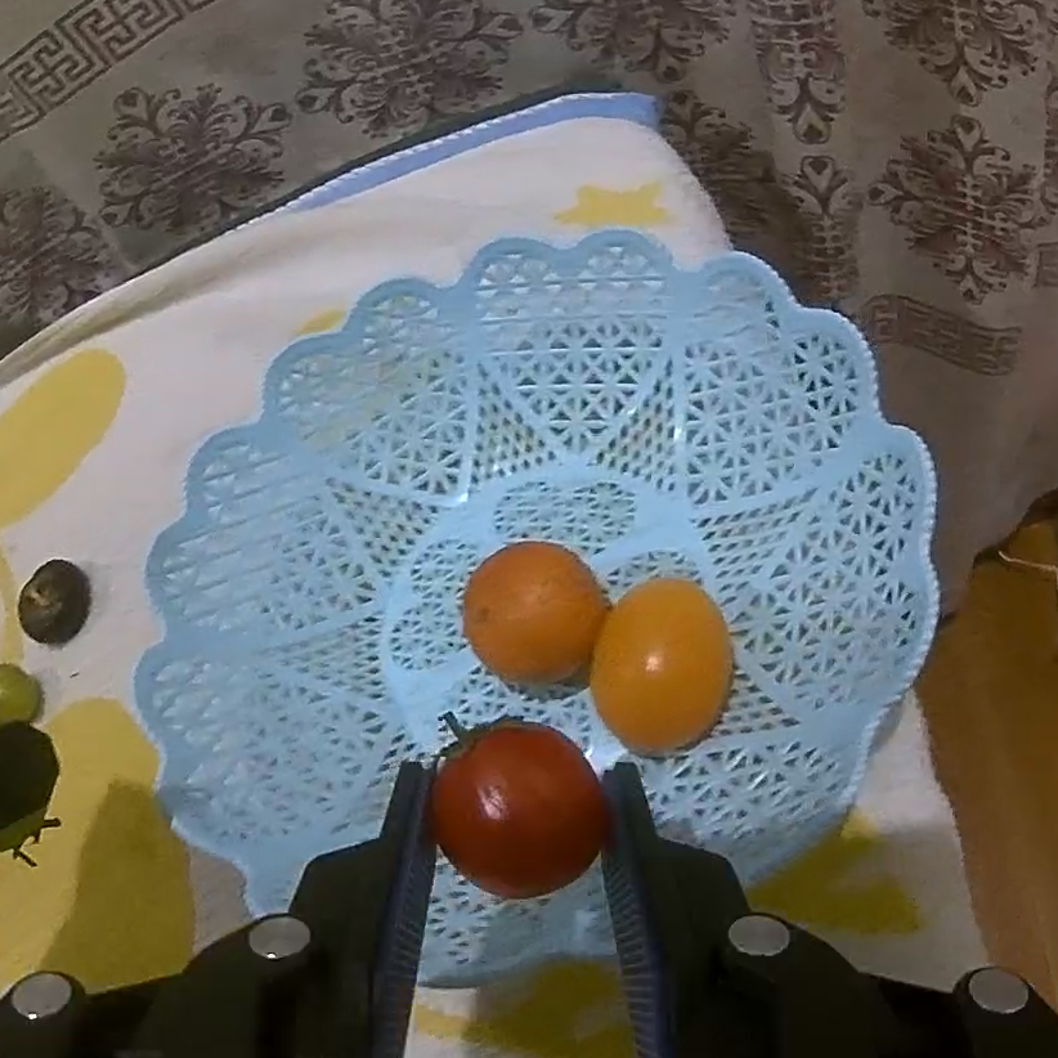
<question>Verify: width of the small orange near (x=666, y=657) > 0.068m?</question>
<answer>no</answer>
<question>Looking at the soft red tomato near (x=523, y=819), how wide is it? (in metres) Roughly is fine.</question>
<answer>0.03m</answer>
<question>how far between the soft red tomato near (x=523, y=819) and the small orange near (x=666, y=657)
(in metres) Roughly is fine.</question>
<answer>0.09m</answer>
<question>Along the viewing direction, how far away is the soft red tomato near (x=523, y=819)? (in metres) Roughly is fine.</question>
<answer>0.11m</answer>
<question>please estimate depth for the blue lattice plastic basket near (x=609, y=400)
(in metres) Roughly is fine.</question>
<answer>0.25m</answer>
